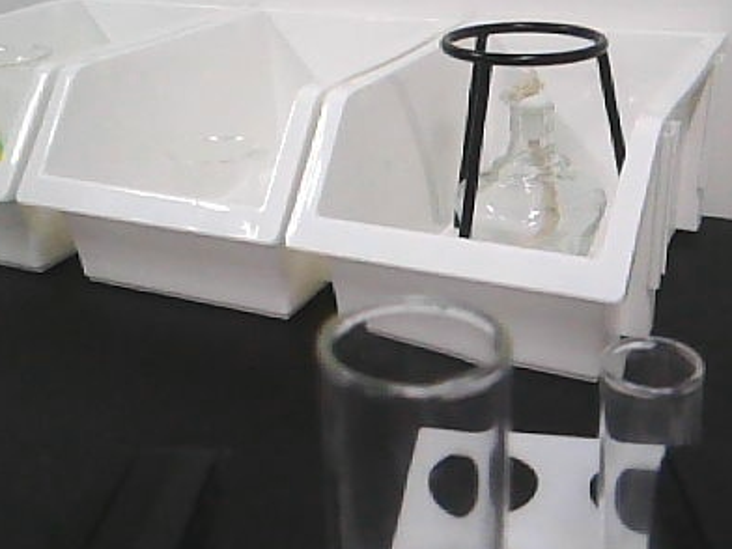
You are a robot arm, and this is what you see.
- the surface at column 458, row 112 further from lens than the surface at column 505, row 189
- Yes.
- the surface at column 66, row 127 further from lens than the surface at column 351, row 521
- Yes.
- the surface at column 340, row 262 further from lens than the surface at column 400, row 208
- No.
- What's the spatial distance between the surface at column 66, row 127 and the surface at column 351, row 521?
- I get 42.8 centimetres.
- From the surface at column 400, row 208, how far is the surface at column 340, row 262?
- About 8.6 centimetres, straight-line.
